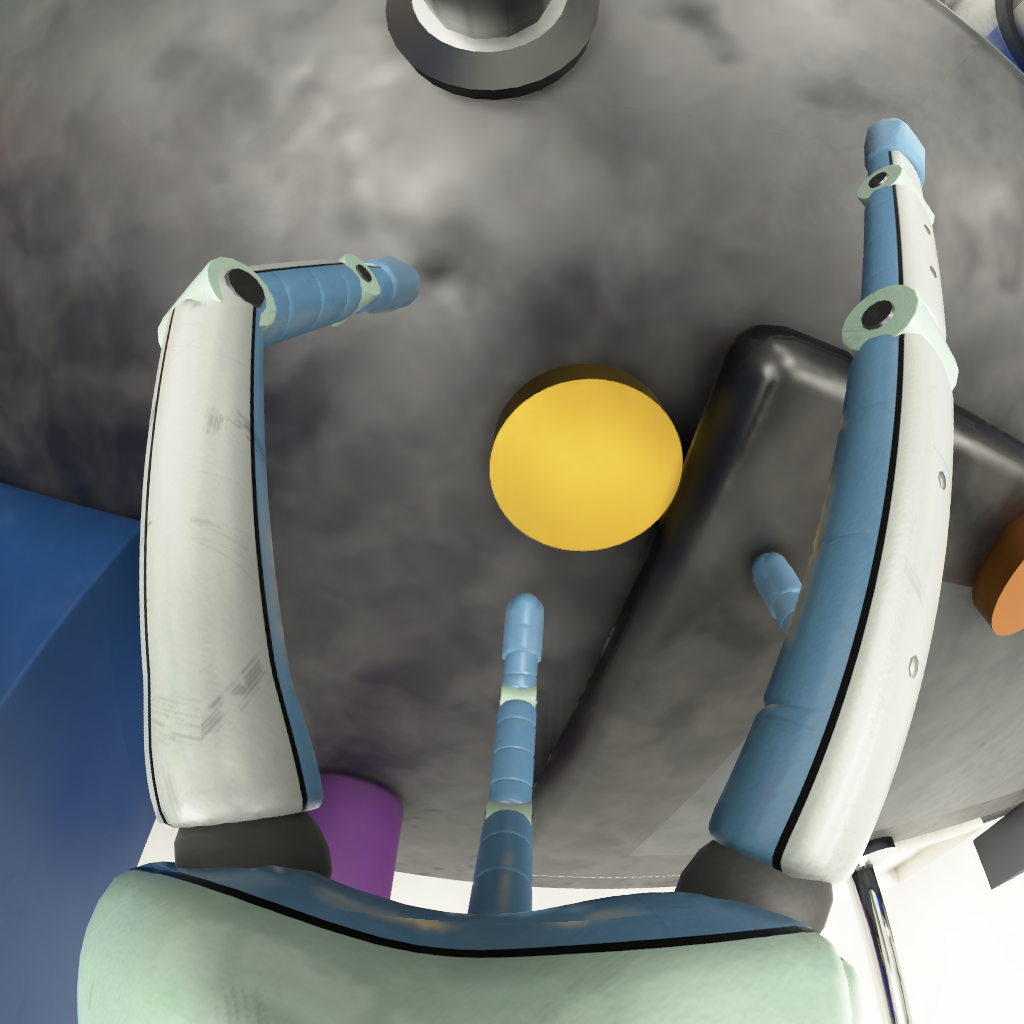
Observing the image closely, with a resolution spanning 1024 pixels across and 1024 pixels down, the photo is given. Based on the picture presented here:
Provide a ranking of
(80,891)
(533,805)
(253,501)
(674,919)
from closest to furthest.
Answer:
(674,919), (253,501), (80,891), (533,805)

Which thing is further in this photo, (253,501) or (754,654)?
(754,654)

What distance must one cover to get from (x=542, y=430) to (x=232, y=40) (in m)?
0.188

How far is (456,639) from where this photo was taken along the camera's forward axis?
0.259 metres

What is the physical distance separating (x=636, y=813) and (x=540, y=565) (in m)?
0.203

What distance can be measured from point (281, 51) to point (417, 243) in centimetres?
9.2

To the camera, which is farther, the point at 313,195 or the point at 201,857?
the point at 313,195

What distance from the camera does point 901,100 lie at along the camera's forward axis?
0.113m

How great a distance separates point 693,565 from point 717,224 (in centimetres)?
12.4

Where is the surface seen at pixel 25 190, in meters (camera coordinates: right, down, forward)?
(-0.220, -0.145, 0.129)

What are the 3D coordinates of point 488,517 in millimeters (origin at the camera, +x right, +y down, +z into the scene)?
(-10, 2, 218)

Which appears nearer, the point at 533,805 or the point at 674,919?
the point at 674,919

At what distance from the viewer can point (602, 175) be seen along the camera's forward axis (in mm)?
145

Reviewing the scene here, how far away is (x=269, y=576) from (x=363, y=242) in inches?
5.91

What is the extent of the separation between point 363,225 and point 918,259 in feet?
0.529

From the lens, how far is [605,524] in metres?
0.197

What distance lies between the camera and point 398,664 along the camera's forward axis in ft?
0.892

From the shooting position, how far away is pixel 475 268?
164 mm

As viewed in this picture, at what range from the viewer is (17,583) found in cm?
16.5

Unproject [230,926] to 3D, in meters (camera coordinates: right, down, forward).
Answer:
(-0.018, 0.026, 0.022)

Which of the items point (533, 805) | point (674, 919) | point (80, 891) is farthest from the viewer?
point (533, 805)

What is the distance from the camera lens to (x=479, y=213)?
15.3 centimetres

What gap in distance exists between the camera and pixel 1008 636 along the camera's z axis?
0.216 meters
